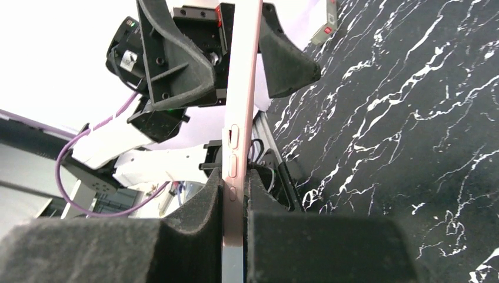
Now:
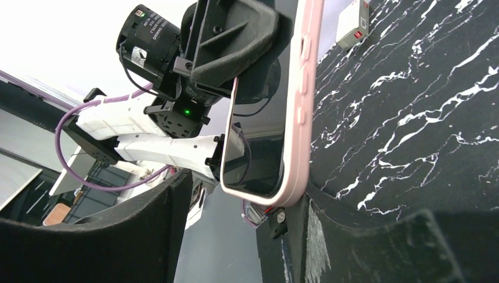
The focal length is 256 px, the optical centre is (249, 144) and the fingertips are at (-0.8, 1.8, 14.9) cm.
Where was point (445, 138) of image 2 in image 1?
[406, 117]
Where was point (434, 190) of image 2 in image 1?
[400, 165]
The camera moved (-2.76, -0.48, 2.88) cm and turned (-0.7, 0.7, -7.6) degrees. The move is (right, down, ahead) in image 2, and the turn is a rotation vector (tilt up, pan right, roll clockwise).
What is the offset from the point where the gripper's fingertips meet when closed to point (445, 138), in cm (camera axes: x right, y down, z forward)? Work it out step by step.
Same point in image 1: (406, 117)
Lens distortion: small
Without the rotation = (406, 117) rotated by (0.7, -0.7, 7.6) degrees = (404, 135)
Parallax in x = 404 - 445 = -41 px
Pixels from centre = 404 - 249 = 155 px
Depth = (focal length · move right - pixels from centre · move ahead) / parallax = (256 · (-2.76) - 155 · 2.88) / (-41) = (-706.56 - 446.4) / (-41) = -1152.96 / (-41) = 28.1 cm
Right of the camera ≈ 21.8 cm
Down from the camera ≈ -0.7 cm
Offset = (right, down, depth) - fingertips = (21.8, -0.7, 28.1) - (-0.8, 1.8, 14.9) = (22.6, -2.5, 13.2) cm
Between the fingers? no
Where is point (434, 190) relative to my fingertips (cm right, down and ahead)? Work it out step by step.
Same point in image 1: (400, 165)
Lens distortion: small
Without the rotation = (400, 165) rotated by (0.7, -0.7, 7.6) degrees = (392, 181)
Parallax in x = 392 - 434 = -42 px
Pixels from centre = 392 - 249 = 143 px
Depth = (focal length · move right - pixels from centre · move ahead) / parallax = (256 · (-2.76) - 143 · 2.88) / (-42) = (-706.56 - 411.84) / (-42) = -1118.4 / (-42) = 26.6 cm
Right of the camera ≈ 19.4 cm
Down from the camera ≈ 4.9 cm
Offset = (right, down, depth) - fingertips = (19.4, 4.9, 26.6) - (-0.8, 1.8, 14.9) = (20.2, 3.1, 11.7) cm
Between the fingers? no
